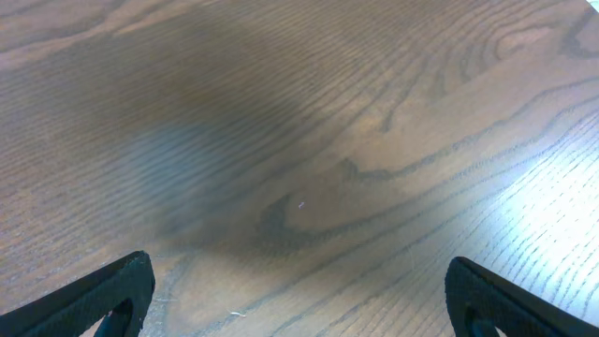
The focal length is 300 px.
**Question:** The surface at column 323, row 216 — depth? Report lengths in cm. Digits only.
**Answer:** 22.6

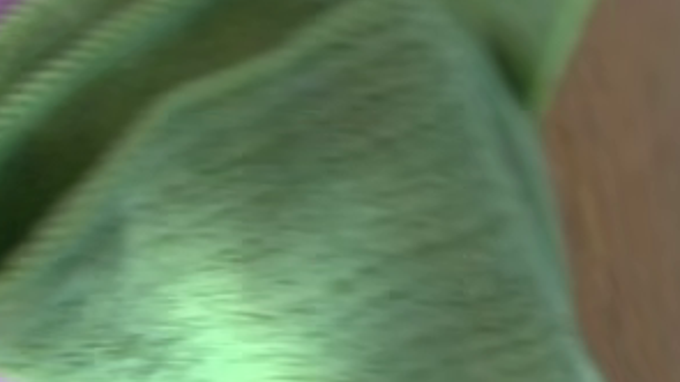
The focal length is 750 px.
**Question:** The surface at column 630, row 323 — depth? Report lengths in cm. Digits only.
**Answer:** 45.5

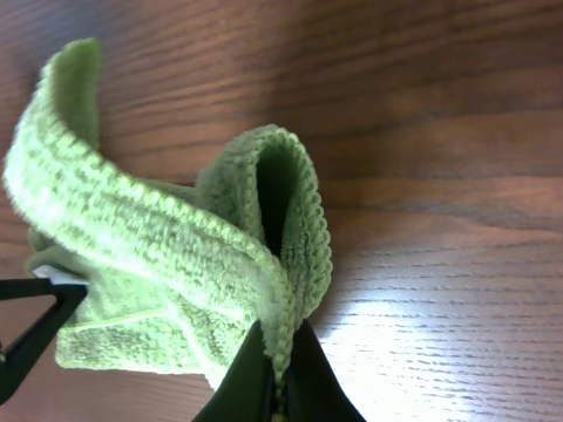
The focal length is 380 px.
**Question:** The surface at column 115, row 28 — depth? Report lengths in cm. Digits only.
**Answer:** 21.6

